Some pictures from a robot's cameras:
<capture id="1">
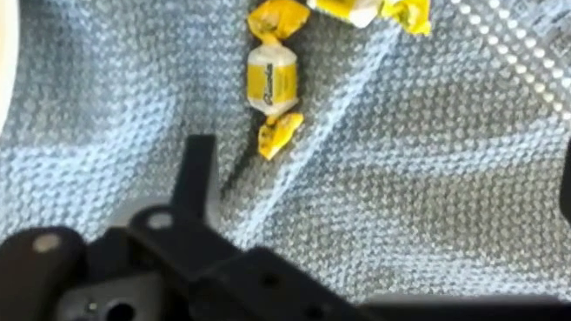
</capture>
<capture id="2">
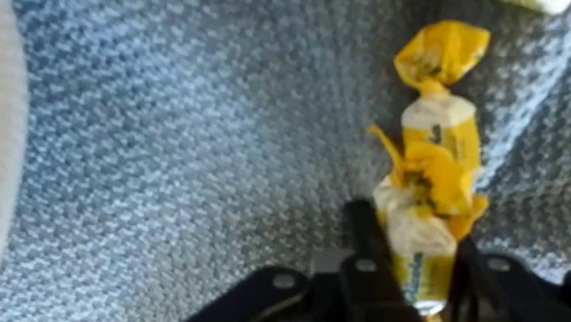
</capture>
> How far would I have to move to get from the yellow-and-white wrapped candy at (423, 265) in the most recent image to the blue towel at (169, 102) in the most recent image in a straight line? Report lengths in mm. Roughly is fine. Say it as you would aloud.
seventy-six millimetres
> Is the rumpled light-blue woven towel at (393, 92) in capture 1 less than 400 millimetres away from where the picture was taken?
yep
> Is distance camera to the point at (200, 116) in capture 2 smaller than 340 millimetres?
yep
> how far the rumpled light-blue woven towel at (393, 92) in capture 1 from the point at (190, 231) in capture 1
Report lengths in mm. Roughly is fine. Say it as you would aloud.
one hundred thirty-nine millimetres
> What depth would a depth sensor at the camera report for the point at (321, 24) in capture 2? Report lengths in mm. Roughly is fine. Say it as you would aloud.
one hundred forty-four millimetres
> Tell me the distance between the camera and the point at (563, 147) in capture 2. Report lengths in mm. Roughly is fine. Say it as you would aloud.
one hundred fifty-five millimetres
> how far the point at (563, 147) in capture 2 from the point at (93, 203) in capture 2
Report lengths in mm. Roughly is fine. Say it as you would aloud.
one hundred thirty-one millimetres
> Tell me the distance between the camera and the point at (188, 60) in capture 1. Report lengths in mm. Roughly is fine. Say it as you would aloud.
two hundred twenty-two millimetres
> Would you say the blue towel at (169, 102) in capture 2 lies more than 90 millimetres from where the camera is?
yep
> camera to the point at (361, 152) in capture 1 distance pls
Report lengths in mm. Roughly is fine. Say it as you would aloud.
two hundred forty-three millimetres
